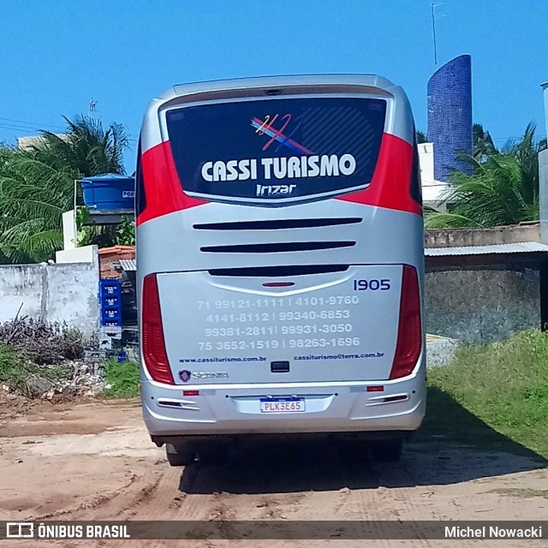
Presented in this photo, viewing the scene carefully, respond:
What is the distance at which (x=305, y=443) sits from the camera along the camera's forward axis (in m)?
9.37

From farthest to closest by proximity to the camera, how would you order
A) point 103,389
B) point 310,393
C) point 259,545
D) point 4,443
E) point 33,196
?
1. point 33,196
2. point 103,389
3. point 4,443
4. point 310,393
5. point 259,545

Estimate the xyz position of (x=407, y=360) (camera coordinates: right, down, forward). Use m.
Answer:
(1.16, 0.75, 7.63)

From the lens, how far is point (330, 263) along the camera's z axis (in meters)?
7.59

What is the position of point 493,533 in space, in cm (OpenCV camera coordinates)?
(160, 189, 640)

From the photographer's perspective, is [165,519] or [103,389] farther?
[103,389]

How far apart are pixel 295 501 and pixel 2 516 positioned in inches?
97.8

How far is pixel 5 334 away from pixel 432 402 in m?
8.13

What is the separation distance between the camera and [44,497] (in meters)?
8.01

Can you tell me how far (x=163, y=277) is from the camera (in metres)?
7.66

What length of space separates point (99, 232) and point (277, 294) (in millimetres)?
15445

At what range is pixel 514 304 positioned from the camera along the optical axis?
1702 centimetres

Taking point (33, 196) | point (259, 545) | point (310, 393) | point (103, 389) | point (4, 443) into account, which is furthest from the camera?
point (33, 196)

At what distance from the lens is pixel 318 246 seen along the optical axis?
759 cm

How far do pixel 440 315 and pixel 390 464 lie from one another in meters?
8.51

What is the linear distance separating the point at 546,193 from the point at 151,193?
1164 cm

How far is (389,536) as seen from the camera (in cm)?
645

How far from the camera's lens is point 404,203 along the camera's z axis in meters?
7.66

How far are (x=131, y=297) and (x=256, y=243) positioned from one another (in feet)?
32.9

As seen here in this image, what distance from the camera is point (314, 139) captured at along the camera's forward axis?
7.74 m

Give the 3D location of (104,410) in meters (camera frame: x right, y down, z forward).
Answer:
(-2.75, 2.22, 14.23)

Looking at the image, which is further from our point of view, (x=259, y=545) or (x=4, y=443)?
(x=4, y=443)

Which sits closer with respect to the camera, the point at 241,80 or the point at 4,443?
the point at 241,80
